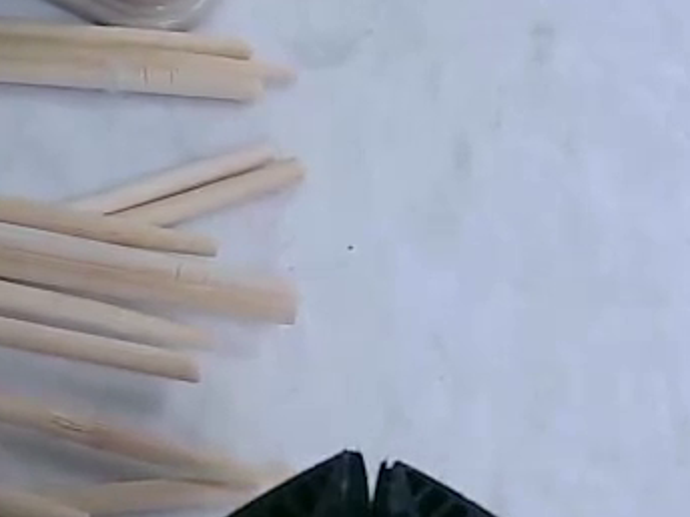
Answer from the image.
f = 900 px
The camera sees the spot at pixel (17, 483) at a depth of 17.5cm.
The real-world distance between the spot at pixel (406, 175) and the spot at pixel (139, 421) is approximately 8.7cm.
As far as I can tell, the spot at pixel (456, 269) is 21.4cm from the camera.
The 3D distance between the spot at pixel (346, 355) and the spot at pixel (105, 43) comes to 8.8cm.
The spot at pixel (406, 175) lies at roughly 22.3cm from the camera.
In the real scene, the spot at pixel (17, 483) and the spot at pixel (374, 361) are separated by 7.6cm, point to point.
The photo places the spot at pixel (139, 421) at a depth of 18.5cm.
